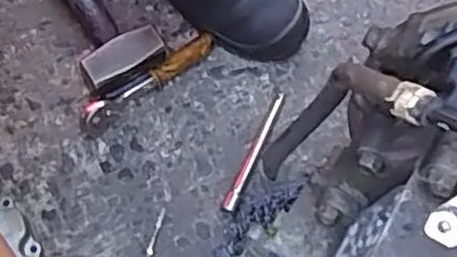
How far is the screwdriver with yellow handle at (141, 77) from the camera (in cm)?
72.4
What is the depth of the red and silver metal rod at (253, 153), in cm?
70.4
